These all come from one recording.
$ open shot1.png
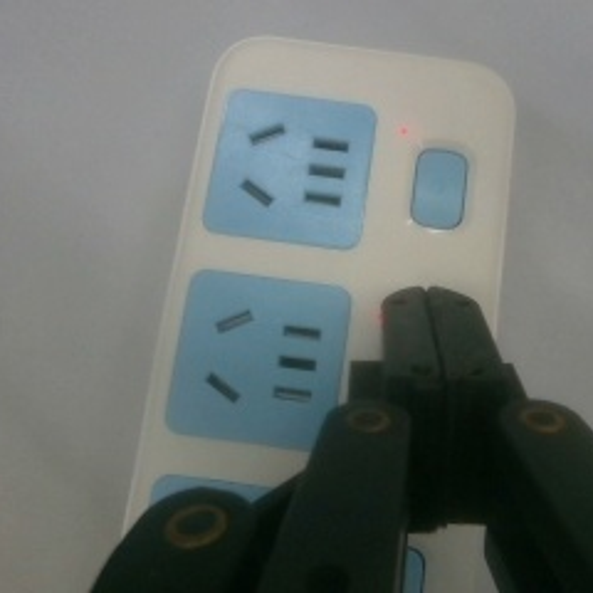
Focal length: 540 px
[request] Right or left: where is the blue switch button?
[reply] right
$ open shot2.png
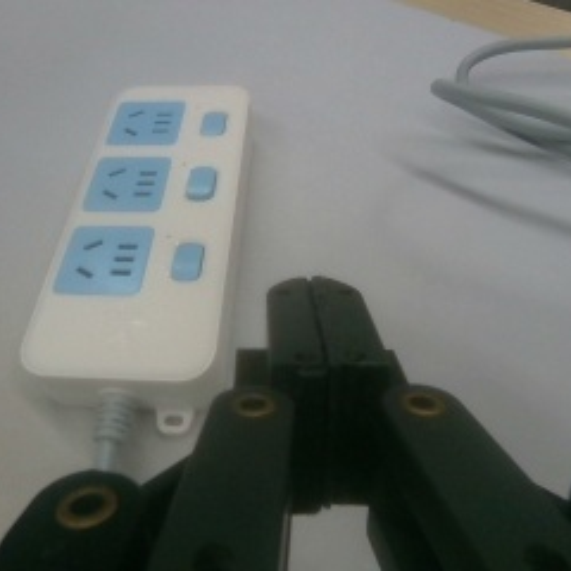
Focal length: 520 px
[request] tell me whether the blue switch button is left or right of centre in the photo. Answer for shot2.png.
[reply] left
